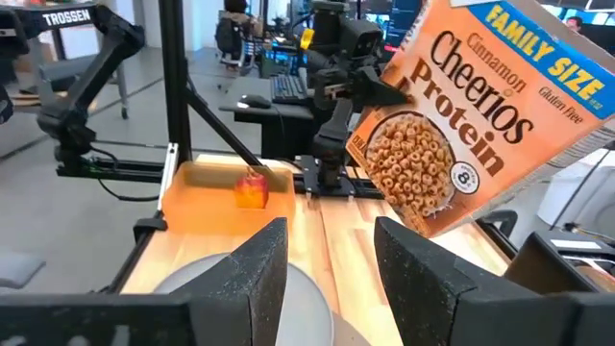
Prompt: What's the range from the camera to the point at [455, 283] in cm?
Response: 6.1 cm

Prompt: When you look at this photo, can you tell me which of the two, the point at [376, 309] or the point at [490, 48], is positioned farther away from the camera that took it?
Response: the point at [376, 309]

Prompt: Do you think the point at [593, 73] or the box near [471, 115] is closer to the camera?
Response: the point at [593, 73]

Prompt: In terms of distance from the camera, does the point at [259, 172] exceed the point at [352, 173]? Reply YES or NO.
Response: NO

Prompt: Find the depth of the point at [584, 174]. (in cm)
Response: 214.8 cm

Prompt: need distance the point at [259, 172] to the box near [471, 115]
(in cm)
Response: 49.5 cm

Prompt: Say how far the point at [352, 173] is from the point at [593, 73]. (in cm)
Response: 65.3 cm

